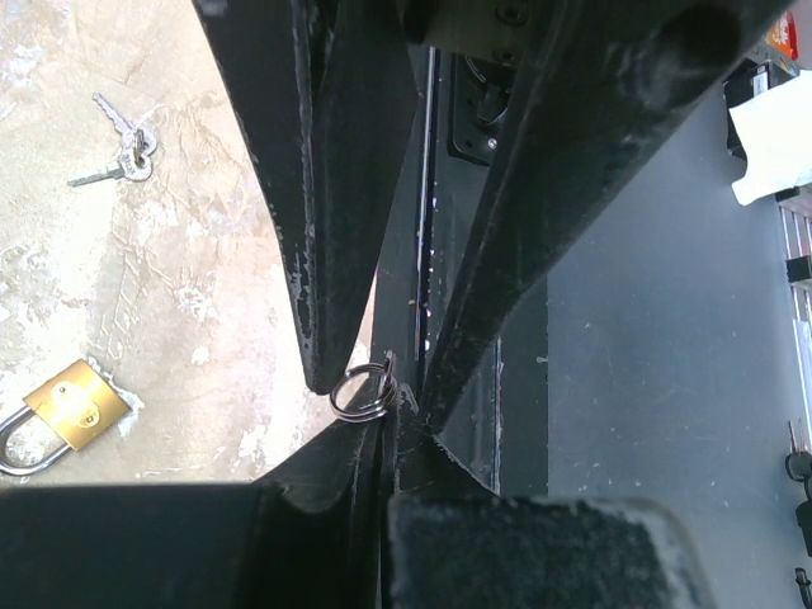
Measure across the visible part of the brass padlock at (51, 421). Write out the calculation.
Physical size ≈ 3.3 cm
Endpoints: (30, 393), (71, 448)
Size in the image = sqrt((71 - 30)^2 + (448 - 393)^2) = 69 px
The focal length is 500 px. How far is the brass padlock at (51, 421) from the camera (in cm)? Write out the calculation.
Depth = focal length * physical size / size in the image = 500 * 3.3 / 69 = 23.9 cm
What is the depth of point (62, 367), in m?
0.257
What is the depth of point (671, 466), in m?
0.449
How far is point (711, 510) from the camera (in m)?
0.463
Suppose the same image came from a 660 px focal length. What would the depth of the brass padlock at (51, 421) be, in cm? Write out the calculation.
Depth = focal length * physical size / size in the image = 660 * 3.3 / 69 = 31.6 cm
